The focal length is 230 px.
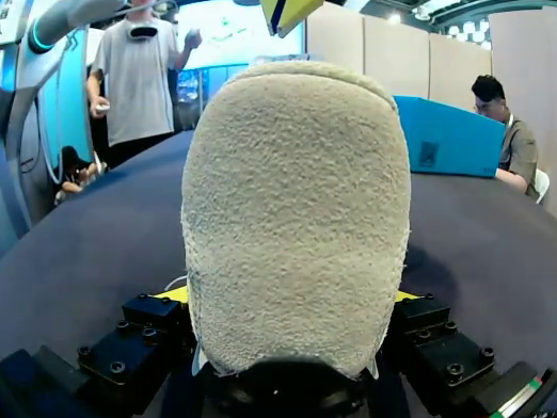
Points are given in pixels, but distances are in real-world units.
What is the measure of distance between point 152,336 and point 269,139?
2.84 inches

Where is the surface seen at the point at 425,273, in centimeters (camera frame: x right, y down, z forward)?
(11.6, 5.2, 14.6)

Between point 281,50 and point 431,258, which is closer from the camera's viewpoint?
point 431,258

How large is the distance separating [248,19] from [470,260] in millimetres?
2012

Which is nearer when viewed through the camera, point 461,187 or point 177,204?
point 177,204

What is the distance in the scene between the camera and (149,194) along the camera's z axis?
0.29m

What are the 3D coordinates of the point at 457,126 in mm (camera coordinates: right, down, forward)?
(345, -159, 312)

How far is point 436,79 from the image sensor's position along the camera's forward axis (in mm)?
1691

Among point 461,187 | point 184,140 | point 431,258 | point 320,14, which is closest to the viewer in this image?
point 431,258

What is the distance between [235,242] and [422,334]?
7.0cm

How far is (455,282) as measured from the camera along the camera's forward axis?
131mm

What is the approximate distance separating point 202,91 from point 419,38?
2.37 metres

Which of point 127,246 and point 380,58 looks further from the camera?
point 380,58

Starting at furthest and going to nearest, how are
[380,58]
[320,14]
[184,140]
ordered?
[380,58] → [320,14] → [184,140]

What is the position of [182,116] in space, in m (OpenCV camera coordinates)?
(-0.959, -0.910, 1.965)

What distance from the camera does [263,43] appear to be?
1.45m

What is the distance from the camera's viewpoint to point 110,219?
0.23 metres

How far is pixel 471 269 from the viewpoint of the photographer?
13.9 cm

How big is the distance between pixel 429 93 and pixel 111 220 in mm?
2746

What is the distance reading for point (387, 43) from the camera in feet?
5.30

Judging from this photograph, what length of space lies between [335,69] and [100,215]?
31.5cm

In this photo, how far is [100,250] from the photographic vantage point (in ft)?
0.57

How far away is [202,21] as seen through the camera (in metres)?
1.29
